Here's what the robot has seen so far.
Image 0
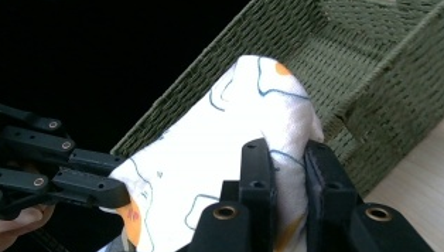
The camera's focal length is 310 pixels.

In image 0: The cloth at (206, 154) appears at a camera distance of 16 centimetres.
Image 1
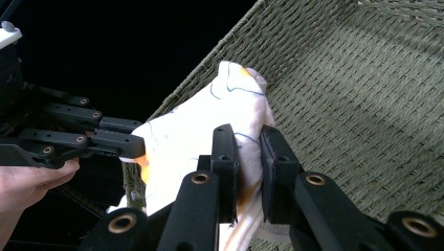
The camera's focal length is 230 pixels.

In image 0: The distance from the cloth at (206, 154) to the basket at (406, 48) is 19 centimetres.
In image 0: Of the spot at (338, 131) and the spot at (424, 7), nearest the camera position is the spot at (338, 131).
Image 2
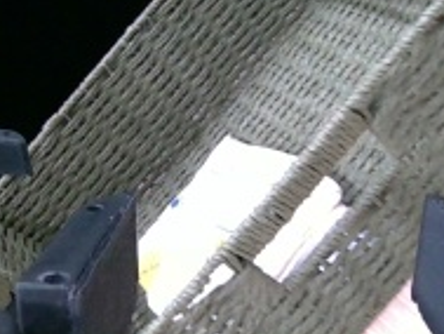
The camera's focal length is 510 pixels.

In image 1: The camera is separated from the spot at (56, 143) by 17 centimetres.
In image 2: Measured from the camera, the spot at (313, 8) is 48 centimetres away.
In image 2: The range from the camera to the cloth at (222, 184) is 40 centimetres.
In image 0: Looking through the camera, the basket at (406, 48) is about 23 centimetres away.
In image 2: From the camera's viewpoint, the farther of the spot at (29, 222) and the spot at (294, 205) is the spot at (29, 222).
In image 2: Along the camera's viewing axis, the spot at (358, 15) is 44 centimetres out.
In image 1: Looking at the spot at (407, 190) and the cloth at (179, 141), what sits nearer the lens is the cloth at (179, 141).
